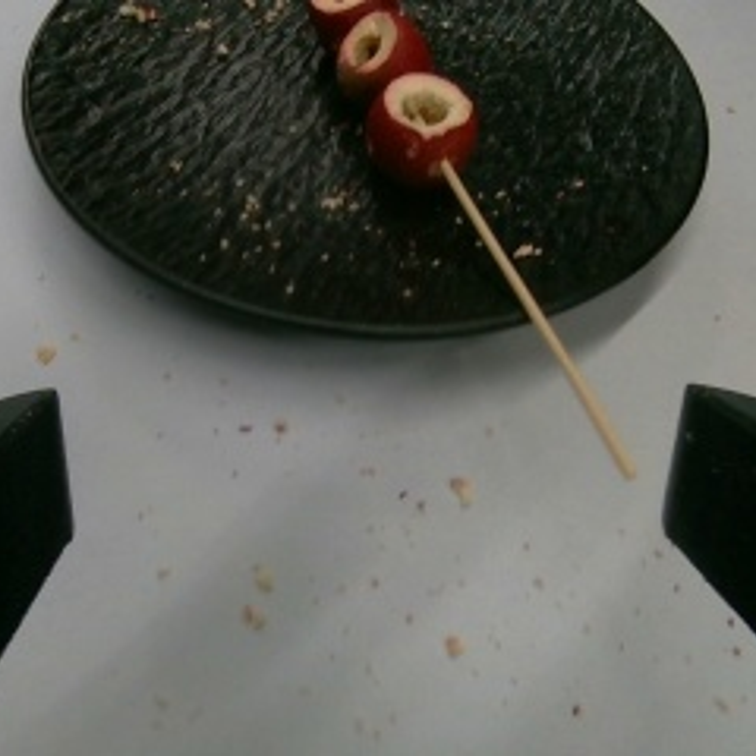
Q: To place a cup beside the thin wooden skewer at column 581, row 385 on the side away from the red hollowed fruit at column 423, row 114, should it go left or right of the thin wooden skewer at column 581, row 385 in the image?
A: right
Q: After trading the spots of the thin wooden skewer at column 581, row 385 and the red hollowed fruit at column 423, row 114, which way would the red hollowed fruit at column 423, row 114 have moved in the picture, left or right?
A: right
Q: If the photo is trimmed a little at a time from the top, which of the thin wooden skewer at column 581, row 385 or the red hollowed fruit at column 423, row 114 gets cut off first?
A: the red hollowed fruit
